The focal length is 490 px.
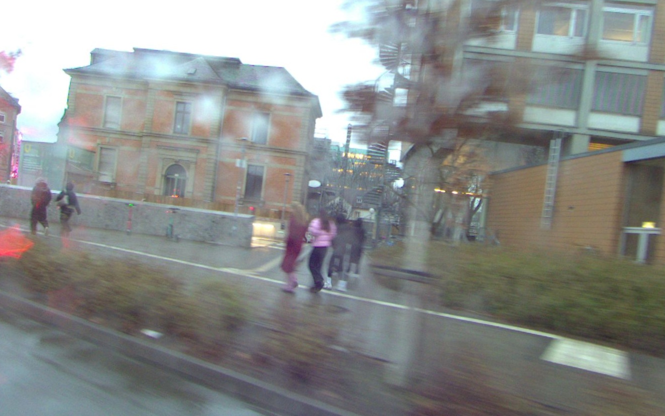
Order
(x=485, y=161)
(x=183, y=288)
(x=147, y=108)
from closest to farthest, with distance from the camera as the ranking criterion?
(x=183, y=288) → (x=485, y=161) → (x=147, y=108)

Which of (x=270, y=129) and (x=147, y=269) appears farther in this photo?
(x=270, y=129)

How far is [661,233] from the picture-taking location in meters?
15.1

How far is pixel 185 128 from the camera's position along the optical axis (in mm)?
47044

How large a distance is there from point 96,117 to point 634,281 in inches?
1594

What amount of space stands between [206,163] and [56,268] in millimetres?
32374

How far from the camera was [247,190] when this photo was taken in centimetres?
3940

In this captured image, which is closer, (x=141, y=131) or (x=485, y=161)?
(x=485, y=161)

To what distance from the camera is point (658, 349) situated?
794 centimetres

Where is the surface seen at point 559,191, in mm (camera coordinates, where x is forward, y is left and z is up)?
(21109, -9403, 633)

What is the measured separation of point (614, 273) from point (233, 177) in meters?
32.9

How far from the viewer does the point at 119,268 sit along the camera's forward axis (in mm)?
6495

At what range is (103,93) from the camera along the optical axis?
39802mm

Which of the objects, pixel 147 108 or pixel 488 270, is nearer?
pixel 488 270

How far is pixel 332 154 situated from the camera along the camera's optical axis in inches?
2637

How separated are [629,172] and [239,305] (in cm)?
1585

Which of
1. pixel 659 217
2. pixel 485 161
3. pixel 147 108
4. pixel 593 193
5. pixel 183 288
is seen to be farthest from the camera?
pixel 147 108

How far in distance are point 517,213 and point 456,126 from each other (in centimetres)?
2178

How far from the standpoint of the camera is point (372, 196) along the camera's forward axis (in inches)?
1397

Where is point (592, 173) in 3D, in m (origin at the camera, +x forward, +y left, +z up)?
(18.96, -9.64, 1.21)

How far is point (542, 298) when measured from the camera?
356 inches

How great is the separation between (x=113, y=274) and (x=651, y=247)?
17607mm

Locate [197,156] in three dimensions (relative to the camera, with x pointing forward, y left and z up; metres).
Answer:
(38.55, 10.63, 3.90)
